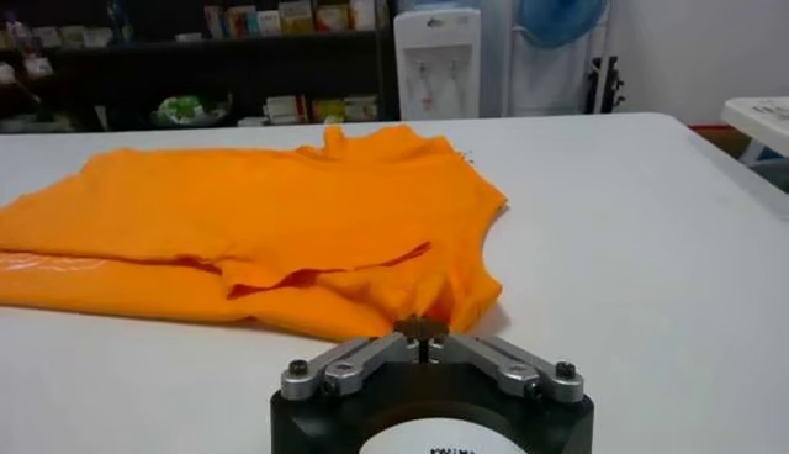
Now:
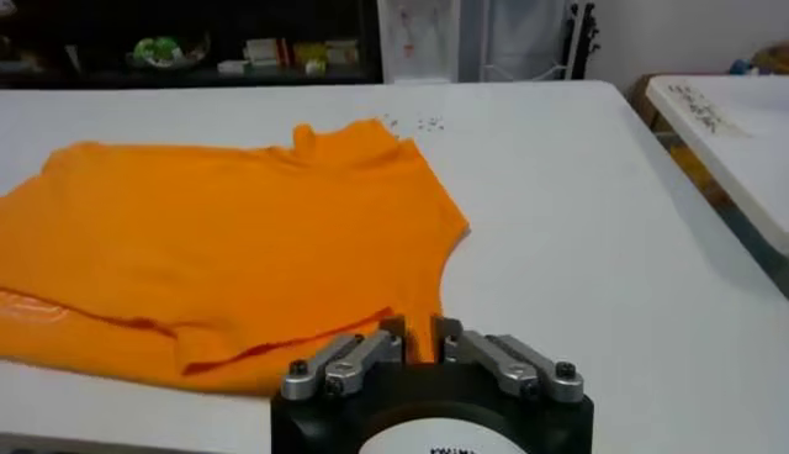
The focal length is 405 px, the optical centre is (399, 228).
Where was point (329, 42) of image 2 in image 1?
[348, 99]
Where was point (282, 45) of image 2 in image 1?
[302, 101]
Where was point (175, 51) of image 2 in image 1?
[197, 108]
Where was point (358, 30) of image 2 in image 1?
[376, 88]
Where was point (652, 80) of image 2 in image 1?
[729, 103]
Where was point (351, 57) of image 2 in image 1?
[370, 112]
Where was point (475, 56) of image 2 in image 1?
[495, 109]
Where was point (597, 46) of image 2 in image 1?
[622, 98]
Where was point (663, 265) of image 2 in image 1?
out of view
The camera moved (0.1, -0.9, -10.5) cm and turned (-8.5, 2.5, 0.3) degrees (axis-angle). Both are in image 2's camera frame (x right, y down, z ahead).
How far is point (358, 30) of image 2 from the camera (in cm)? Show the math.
Match in image 1: (376, 88)
Lens distortion: small
Corrected for the turn = (376, 88) rotated by (8.5, -2.5, -0.3) degrees = (355, 16)
Parallax in y = 16 − 30 = -14 px
Pixels from centre = 16 − 228 = -212 px
Depth = (focal length × move down − pixels from centre × move ahead) ÷ parallax = (405 × (-0.9) − (-212) × (-10.5)) ÷ (-14) = (-364.5 − 2226) ÷ (-14) = -2590.5 ÷ (-14) = 185.0 cm
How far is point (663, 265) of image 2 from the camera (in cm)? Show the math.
Match in image 1: out of view, so can't triangulate
Depth ≈ 34.0 cm
